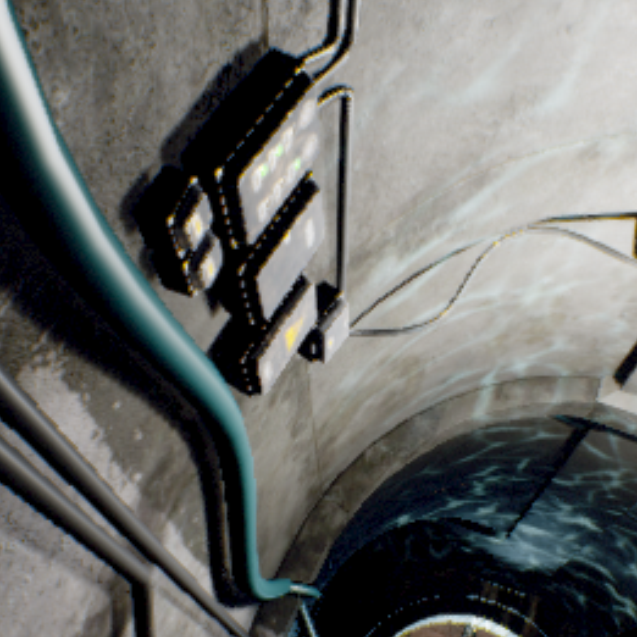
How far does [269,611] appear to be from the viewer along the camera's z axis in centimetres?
491

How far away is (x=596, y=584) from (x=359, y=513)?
14.7 ft

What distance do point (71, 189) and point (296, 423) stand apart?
109 inches

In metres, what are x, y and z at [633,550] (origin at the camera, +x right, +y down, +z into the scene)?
(3.49, 2.57, 8.07)

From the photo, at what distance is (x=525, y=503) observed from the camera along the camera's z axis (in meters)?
8.46

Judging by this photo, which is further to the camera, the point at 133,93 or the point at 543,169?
the point at 543,169

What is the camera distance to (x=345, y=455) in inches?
205

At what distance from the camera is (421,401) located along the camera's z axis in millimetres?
5449

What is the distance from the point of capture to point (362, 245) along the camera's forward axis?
3.29 meters

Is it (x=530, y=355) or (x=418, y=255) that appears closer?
(x=418, y=255)

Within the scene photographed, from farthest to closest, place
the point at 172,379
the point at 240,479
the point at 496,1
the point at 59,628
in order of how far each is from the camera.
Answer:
the point at 240,479 → the point at 496,1 → the point at 59,628 → the point at 172,379

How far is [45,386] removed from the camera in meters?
1.74

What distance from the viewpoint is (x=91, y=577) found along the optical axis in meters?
2.28

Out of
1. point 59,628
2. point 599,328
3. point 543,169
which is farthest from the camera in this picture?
point 599,328

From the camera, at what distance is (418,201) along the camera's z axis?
132 inches

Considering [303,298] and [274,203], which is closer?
[274,203]

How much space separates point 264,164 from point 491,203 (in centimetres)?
194

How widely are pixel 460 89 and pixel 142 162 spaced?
4.97 ft

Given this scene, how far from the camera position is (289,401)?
364 cm

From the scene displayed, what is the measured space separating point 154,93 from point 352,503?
397cm

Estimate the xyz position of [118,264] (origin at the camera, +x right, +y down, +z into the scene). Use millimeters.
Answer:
(-354, -85, 1486)

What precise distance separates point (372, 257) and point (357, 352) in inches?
30.7

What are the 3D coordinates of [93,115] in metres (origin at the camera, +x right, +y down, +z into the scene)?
(-0.40, -0.36, 1.57)
